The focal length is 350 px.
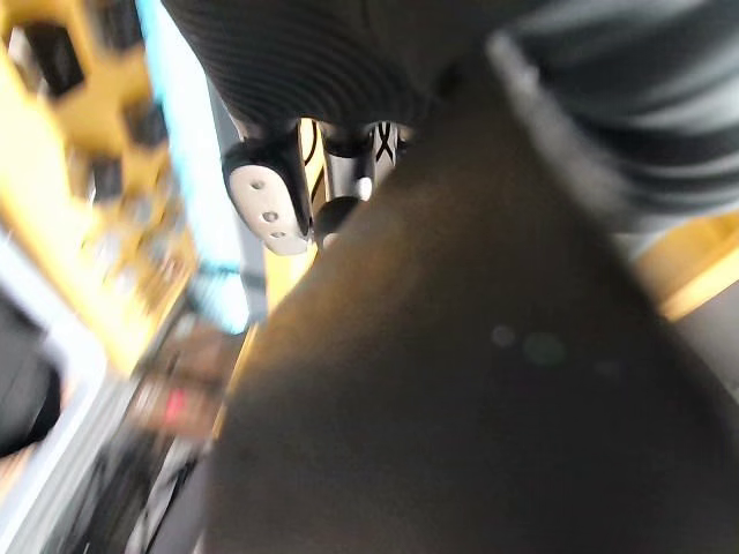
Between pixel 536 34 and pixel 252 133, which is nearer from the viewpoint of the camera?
pixel 536 34

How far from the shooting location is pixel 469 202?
5.3cm

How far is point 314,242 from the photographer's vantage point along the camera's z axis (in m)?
0.12

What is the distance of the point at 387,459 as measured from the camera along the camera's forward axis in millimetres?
53

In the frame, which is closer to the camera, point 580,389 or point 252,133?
point 580,389

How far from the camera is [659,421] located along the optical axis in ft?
0.13

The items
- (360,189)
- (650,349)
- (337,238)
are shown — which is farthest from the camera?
(360,189)

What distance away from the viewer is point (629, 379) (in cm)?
4.2

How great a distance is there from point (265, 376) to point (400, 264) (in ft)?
0.10

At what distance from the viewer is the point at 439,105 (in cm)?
6.0

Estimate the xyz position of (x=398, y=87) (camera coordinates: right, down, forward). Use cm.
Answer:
(0.3, -3.5, 6.1)

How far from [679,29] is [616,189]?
0.02 m

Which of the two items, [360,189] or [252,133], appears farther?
[360,189]

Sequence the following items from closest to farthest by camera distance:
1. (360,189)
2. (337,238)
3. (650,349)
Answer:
(650,349) → (337,238) → (360,189)

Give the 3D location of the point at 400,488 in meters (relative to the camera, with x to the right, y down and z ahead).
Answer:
(0.002, 0.030, 0.051)

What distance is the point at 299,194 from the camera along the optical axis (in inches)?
3.72

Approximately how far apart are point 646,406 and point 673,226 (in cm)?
3.8

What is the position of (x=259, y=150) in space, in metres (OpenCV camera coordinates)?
(-0.028, -0.031, 0.080)

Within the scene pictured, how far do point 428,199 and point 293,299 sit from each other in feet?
0.10

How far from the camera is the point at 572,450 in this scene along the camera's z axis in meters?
0.04

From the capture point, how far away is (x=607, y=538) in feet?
0.15

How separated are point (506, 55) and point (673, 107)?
1.00 inches
